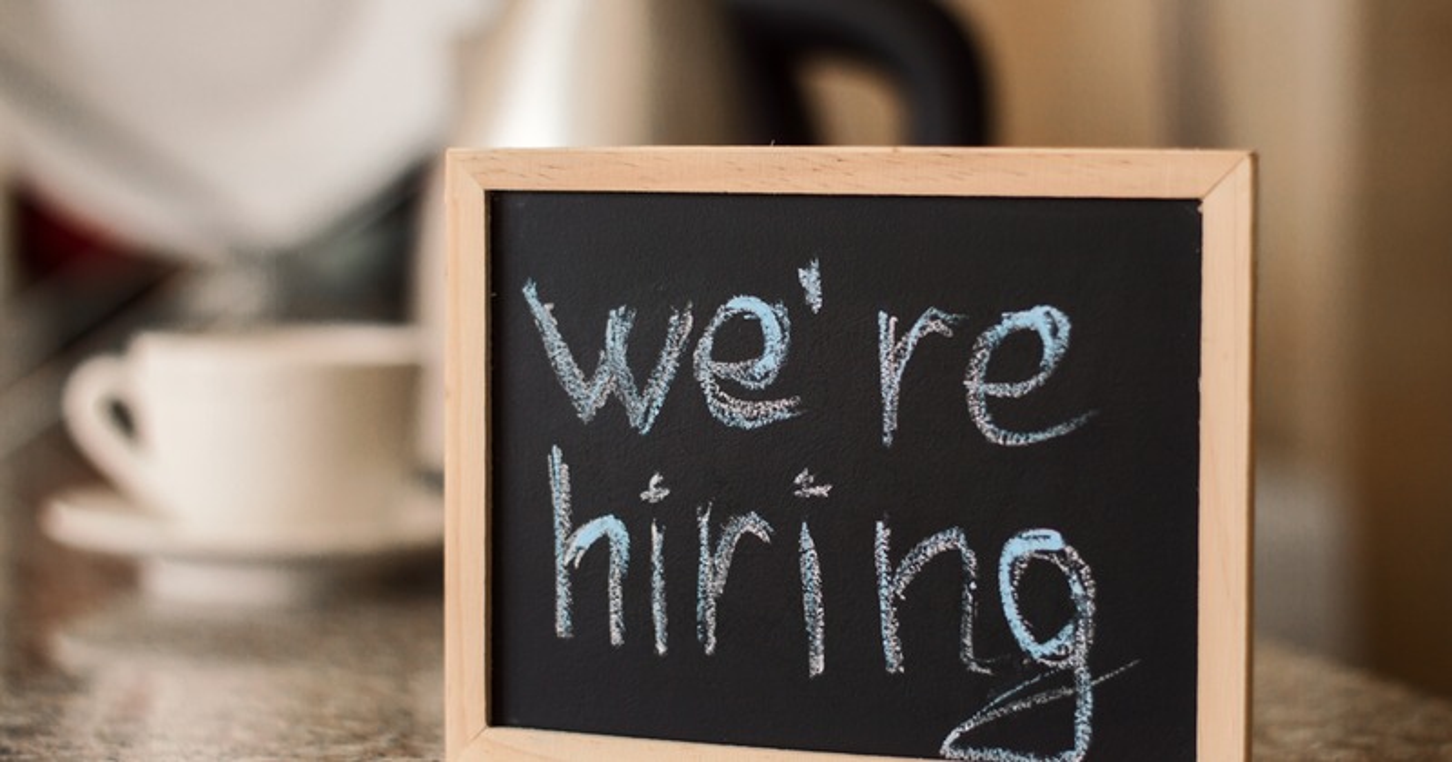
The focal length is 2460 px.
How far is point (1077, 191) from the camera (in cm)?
61.1
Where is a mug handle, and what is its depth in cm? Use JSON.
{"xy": [104, 425], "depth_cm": 90.2}
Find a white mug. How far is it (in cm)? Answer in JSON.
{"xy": [255, 423], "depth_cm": 84.1}
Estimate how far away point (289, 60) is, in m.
1.14
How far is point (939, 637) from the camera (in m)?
0.62
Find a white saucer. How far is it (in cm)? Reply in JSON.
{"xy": [244, 552], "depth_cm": 82.5}
